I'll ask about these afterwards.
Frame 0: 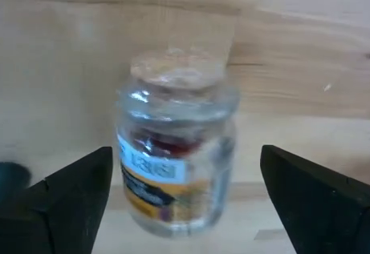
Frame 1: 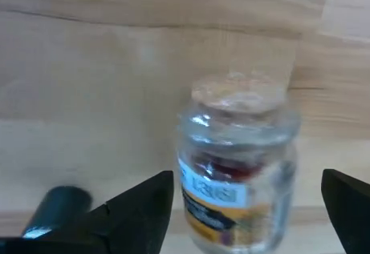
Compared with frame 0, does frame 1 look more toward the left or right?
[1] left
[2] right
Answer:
[1]
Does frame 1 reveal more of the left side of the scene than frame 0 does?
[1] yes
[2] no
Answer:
[1]
